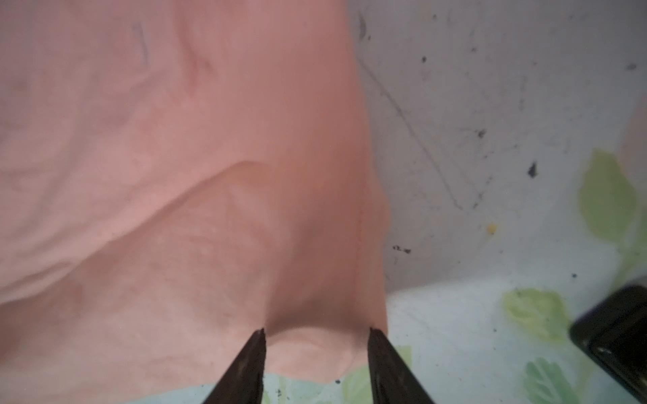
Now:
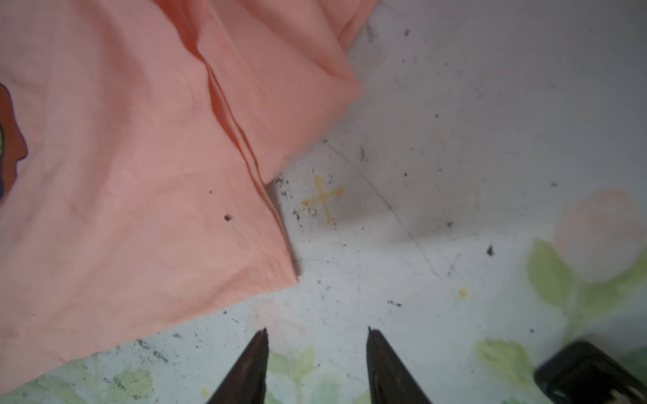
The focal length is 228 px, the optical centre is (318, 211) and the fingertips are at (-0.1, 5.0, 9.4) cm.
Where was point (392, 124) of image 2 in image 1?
out of view
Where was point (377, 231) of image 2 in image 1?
[382, 148]
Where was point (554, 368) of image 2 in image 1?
[598, 321]
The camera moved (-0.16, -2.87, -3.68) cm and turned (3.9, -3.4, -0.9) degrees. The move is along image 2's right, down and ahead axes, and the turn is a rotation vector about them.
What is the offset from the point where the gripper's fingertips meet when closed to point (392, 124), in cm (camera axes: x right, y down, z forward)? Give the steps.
Match in image 1: out of view, so can't triangulate
Estimated depth: about 11.9 cm
Right of the camera: about 3.9 cm
Down from the camera: about -4.3 cm
From the fingertips = (right, down, depth) - fingertips = (3.9, -4.3, 11.9) - (-0.1, 5.0, 9.4) = (4.0, -9.3, 2.5) cm
If I closed now, would that point be between the fingertips? no
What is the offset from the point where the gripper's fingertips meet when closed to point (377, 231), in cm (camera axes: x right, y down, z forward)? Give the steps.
Match in image 1: (382, 148)
Lens distortion: small
With the camera's turn undone = (382, 148) rotated by (-3.9, 3.4, 0.9) degrees = (397, 165)
Shift in y = 165 - 231 = -66 px
Pixels from centre = 165 - 211 = -46 px
Depth = (focal length * move down - pixels from centre * move ahead) / shift = (228 * (-2.87) - (-46) * (-3.68)) / (-66) = (-654.36 - 169.28) / (-66) = -823.64 / (-66) = 12.5 cm
Right of the camera = (x - centre x) * depth / focal length = (377 - 318) * 12.5 / 228 = 3.2 cm
Down from the camera = (y - centre y) * depth / focal length = (231 - 211) * 12.5 / 228 = 1.1 cm
From the fingertips = (right, down, depth) - fingertips = (3.2, 1.1, 12.5) - (-0.1, 5.0, 9.4) = (3.3, -3.9, 3.1) cm
If I closed now, would that point be between the fingertips? no
